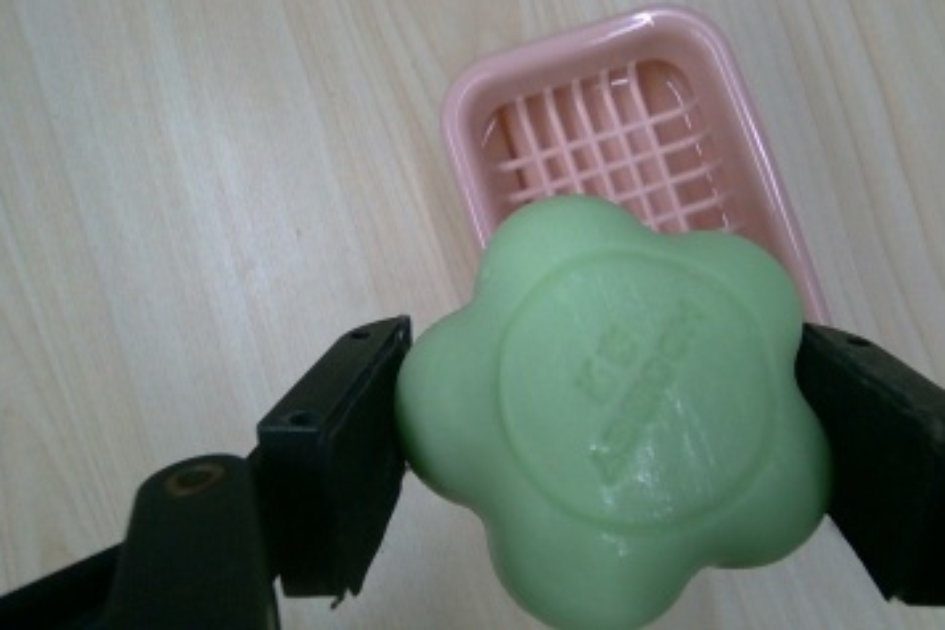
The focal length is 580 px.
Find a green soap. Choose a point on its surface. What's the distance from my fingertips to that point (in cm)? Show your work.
Where the fingertips would meet: at (587, 345), depth ≈ 11.2 cm
Green soap: at (607, 422), depth ≈ 7.2 cm
Forward = object depth − fingertip depth = 7.2 − 11.2 = -4.0 cm
Right of the fingertips ≈ -0.1 cm
Down from the fingertips ≈ 0.7 cm
Straight-line distance = √(forward² + right² + down²) = √((-4.0)² + (-0.1)² + 0.7²) = 4.1 cm
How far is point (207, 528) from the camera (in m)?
0.056
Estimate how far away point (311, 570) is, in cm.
7.0
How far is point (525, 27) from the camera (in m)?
0.190
